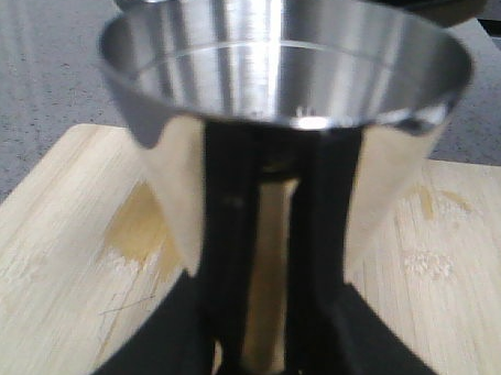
Query: The pale wooden board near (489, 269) is on the left or the right of the end effector?
Result: right
Query: how far till the fingertips are even with the pale wooden board
Result: approximately 9.1 centimetres
